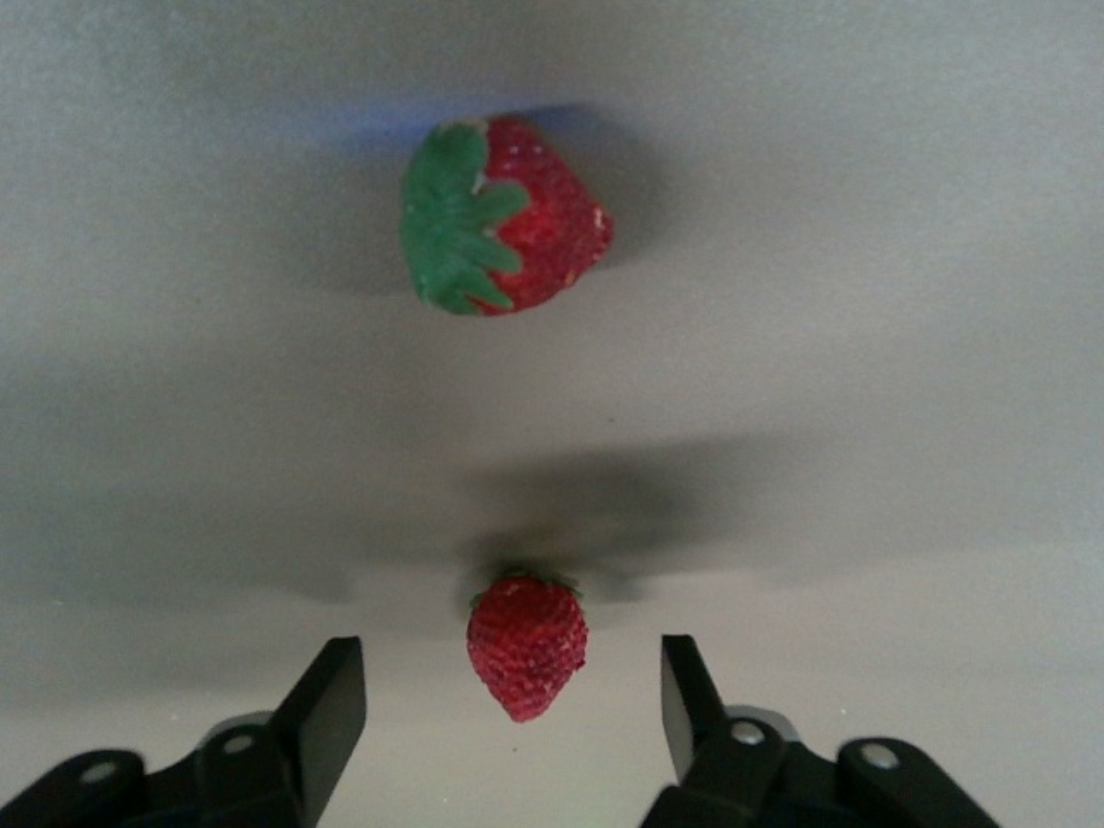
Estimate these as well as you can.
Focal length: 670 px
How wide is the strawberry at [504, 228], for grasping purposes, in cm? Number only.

3.1

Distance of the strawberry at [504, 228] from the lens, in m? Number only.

0.100

